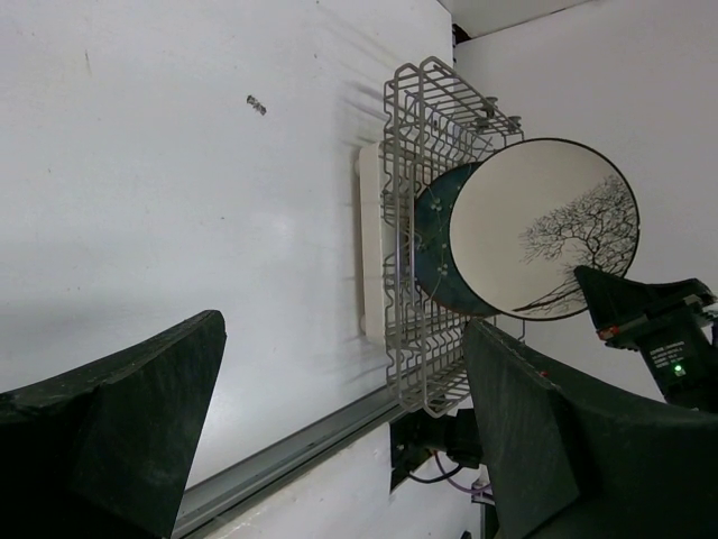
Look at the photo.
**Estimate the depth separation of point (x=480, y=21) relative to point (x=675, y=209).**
15.3 cm

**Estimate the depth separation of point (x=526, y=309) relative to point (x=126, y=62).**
16.1 cm

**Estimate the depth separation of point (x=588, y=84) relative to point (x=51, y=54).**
53.6 cm

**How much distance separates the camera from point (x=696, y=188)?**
76.6 cm

